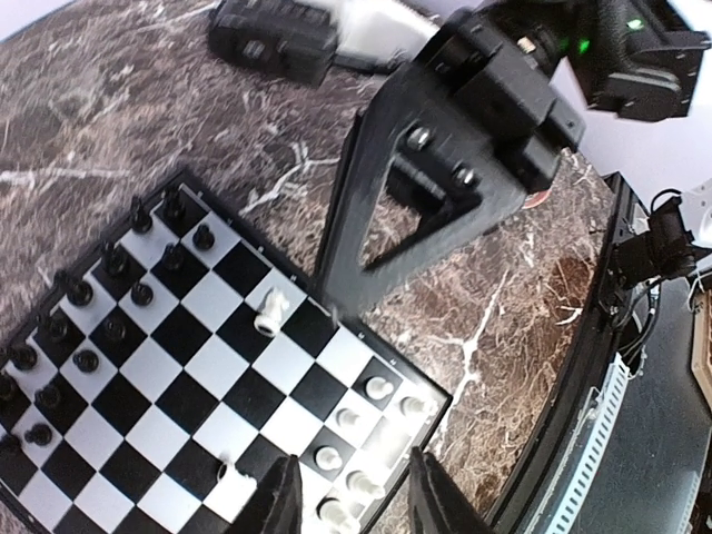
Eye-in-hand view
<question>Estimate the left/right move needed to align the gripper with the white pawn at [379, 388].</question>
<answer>2.1cm right.</answer>
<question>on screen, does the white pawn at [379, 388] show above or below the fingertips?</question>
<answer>Above.</answer>
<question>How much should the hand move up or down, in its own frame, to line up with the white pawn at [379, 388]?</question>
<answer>9.9cm down.</answer>
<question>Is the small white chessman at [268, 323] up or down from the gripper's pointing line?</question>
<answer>Down.</answer>
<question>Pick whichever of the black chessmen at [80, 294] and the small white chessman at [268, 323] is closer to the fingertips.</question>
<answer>The small white chessman.</answer>
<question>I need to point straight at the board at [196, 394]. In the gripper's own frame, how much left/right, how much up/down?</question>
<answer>10.0cm left / 7.9cm down.</answer>
